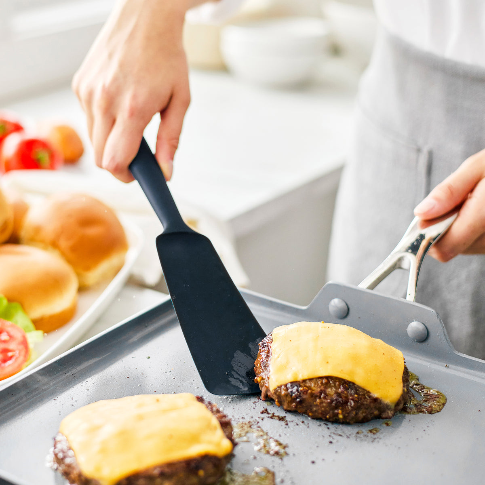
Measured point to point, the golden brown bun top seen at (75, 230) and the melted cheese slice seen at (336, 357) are 28.9cm apart.
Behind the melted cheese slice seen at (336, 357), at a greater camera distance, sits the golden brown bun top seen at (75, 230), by 18.2cm.
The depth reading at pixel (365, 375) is 58.4cm.
